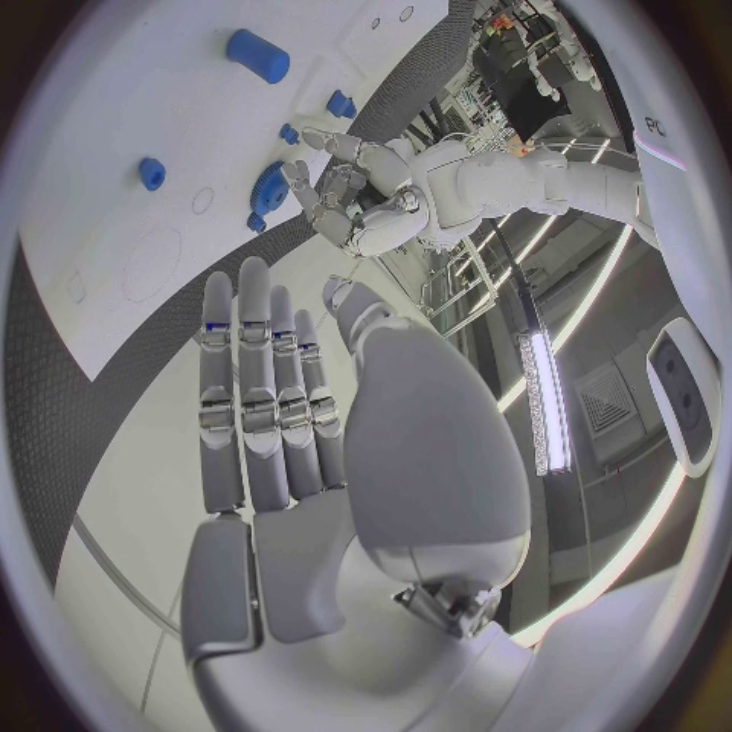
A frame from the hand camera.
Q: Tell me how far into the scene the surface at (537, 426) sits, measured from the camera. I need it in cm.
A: Close to 47.8 centimetres.
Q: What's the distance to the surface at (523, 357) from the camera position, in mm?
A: It's about 547 millimetres away.
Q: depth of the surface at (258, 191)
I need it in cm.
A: 19.1 centimetres.
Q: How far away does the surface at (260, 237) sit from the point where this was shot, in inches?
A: Depth: 11.9 inches.
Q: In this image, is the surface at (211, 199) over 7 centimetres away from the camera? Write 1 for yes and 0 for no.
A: 1
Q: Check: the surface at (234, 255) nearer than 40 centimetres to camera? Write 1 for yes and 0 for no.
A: 1
